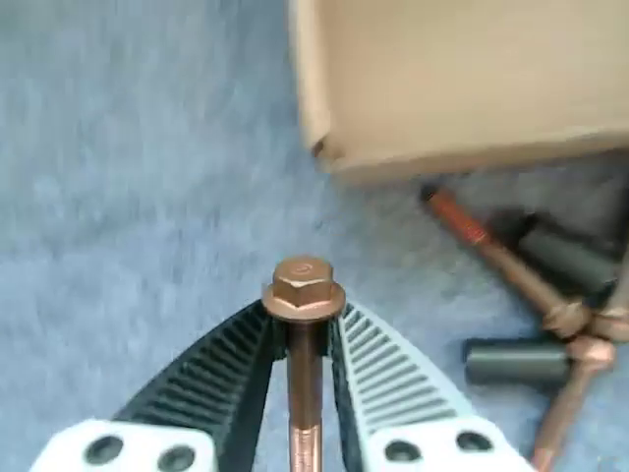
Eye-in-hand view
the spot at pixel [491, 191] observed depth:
7 inches
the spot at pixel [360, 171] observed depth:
5 inches
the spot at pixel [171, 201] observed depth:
8 inches
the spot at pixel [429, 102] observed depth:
7 inches
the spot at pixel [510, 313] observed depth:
7 inches
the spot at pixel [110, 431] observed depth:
3 inches
